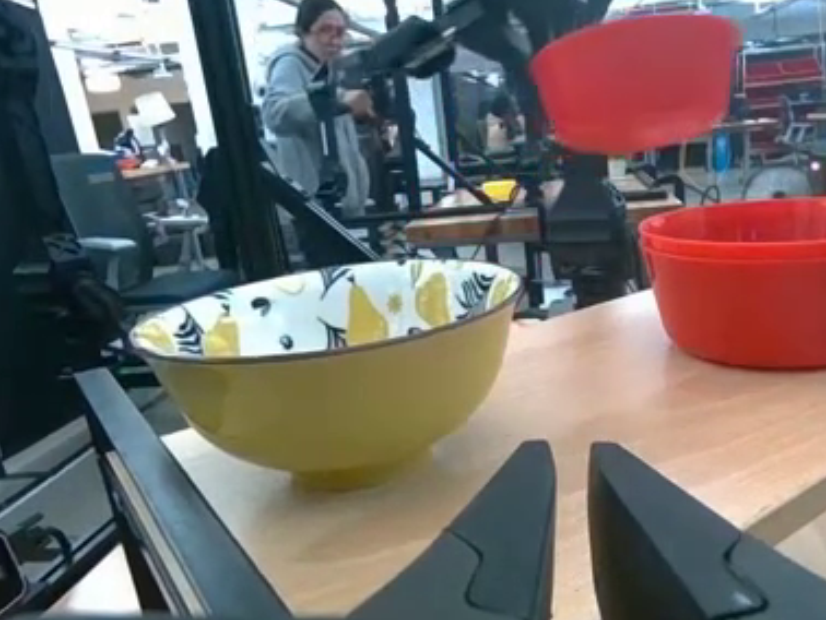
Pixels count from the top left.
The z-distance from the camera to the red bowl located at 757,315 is 10.7 in.
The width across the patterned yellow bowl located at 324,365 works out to 3.5 in.
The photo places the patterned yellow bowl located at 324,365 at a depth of 6.7 in.
